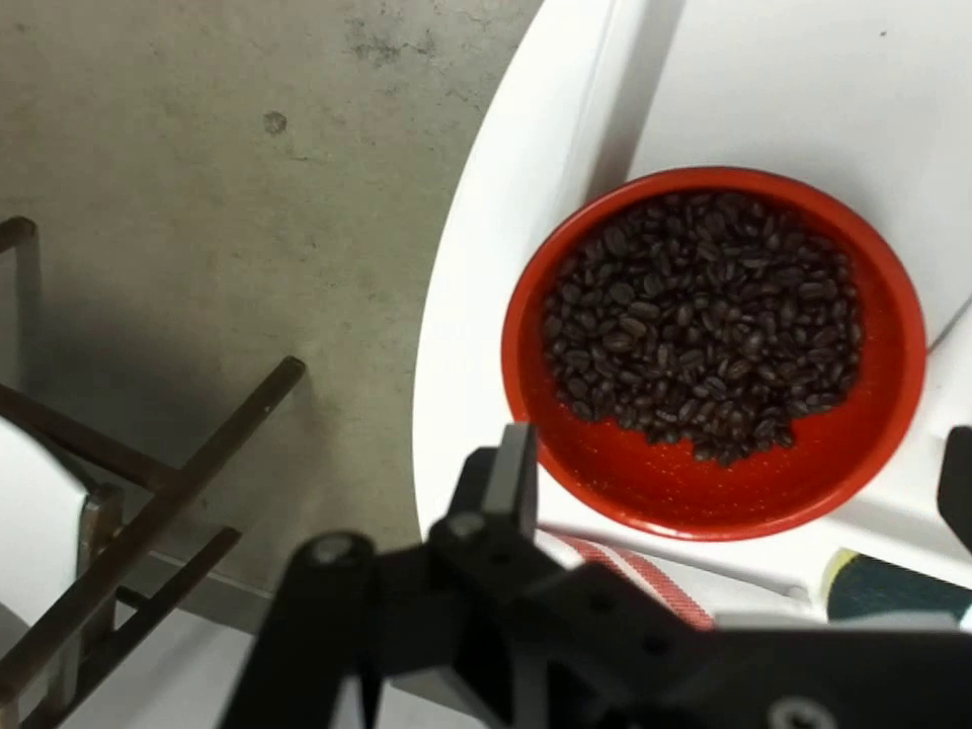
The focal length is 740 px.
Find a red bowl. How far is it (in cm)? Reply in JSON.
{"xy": [702, 495], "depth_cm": 33.5}
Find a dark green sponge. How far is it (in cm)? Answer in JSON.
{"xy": [899, 588], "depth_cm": 37.0}
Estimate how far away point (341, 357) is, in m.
1.291
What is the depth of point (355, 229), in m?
1.179
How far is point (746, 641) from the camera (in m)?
0.093
